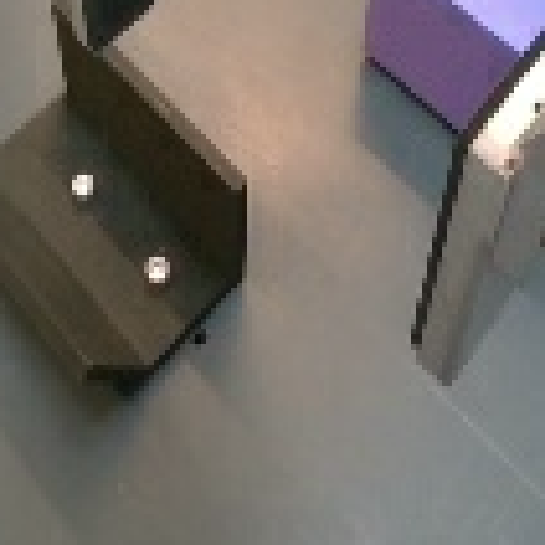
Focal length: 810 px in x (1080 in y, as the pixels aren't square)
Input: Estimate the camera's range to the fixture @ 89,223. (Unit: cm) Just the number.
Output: 35.9
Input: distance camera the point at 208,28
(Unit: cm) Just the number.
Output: 42.9
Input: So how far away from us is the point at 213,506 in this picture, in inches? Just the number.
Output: 12.2
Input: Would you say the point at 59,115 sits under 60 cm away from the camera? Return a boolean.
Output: True
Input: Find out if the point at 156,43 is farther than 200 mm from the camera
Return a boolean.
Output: True
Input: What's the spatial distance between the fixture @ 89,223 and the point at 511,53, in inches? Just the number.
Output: 7.6
